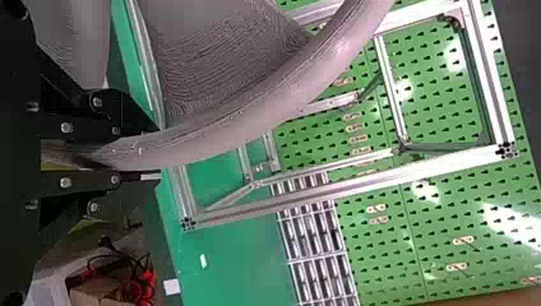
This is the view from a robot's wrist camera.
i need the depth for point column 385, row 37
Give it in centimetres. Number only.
112.8
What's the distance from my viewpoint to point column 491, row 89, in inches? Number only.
13.0
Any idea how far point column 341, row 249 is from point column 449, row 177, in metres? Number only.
0.535
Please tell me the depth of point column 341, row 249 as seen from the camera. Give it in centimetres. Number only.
102.7
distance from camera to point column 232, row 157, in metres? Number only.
0.713
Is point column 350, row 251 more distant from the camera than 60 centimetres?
yes
